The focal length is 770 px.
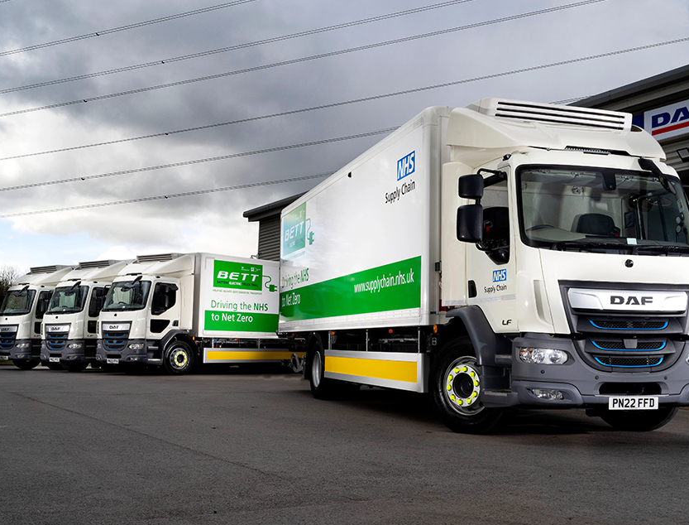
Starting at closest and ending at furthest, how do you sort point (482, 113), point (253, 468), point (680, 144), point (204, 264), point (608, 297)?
1. point (253, 468)
2. point (608, 297)
3. point (482, 113)
4. point (680, 144)
5. point (204, 264)

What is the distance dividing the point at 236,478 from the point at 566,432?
486cm

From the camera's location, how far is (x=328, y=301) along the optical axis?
43.1 feet

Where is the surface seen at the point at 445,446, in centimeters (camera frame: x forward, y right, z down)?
(775, 102, 185)

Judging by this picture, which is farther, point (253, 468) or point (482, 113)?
point (482, 113)

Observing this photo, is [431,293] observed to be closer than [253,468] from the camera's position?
No

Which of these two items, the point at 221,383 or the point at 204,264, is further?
the point at 204,264

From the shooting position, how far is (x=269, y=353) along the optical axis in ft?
79.9

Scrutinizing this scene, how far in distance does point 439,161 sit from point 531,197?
5.67 feet

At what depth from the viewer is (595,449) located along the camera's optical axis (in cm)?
776

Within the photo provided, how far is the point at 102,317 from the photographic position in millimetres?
24122

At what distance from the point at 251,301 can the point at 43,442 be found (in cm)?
1634

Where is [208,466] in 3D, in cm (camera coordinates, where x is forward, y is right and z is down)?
(637, -111, 167)

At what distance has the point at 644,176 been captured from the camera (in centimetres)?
852

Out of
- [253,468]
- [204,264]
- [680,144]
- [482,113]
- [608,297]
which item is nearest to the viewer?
[253,468]

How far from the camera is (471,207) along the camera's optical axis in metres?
8.18

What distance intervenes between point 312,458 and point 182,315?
17.2 m

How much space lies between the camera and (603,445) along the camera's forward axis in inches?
319

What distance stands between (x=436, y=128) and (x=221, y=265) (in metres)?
14.9

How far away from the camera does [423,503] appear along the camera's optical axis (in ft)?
16.7

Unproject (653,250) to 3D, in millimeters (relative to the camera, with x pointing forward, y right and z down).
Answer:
(7991, 3258, -126)

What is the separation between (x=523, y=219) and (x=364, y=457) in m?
3.01

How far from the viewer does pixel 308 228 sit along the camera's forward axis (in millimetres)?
14814
